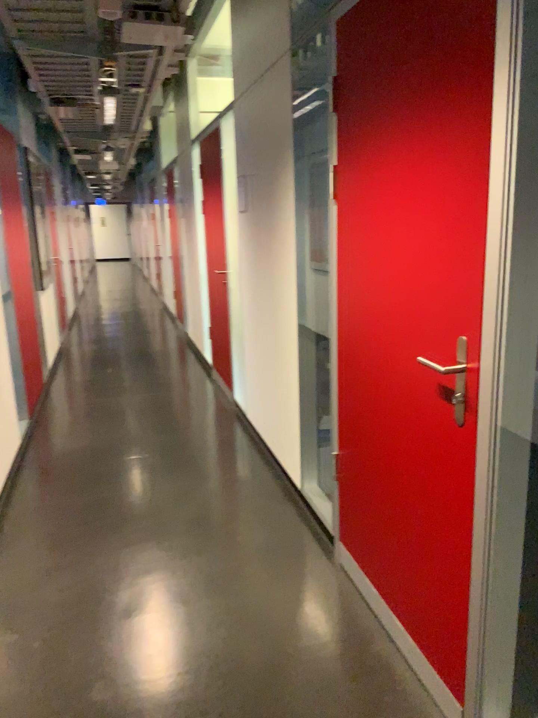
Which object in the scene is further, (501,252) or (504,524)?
(504,524)

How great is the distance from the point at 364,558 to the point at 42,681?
118 cm

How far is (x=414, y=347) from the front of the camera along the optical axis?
174cm

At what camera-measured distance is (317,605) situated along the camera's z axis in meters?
2.26

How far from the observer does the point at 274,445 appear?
11.3ft

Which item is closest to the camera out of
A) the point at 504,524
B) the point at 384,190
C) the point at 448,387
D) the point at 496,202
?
the point at 496,202

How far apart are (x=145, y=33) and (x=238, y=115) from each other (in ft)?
2.44

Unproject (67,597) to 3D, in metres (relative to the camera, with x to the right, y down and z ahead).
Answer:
(-0.79, 0.97, 2.36)

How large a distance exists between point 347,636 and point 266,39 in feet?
8.56

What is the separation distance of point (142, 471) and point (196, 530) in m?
0.80

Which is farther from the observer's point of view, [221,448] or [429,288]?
[221,448]

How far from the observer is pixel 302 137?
269cm

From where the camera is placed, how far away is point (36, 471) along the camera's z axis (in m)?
3.52

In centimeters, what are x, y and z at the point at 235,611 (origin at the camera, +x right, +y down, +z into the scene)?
(-12, 98, 225)

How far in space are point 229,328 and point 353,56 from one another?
8.55 feet

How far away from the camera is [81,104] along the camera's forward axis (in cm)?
412

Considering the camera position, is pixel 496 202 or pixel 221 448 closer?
pixel 496 202

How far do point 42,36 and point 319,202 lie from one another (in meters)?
1.49

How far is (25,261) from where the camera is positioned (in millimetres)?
4141

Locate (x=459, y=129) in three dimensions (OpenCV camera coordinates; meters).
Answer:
(0.46, -0.53, 1.42)

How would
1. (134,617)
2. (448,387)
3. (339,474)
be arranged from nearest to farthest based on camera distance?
(448,387), (134,617), (339,474)

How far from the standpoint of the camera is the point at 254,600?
231 centimetres

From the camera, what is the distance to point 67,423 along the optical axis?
14.1 feet
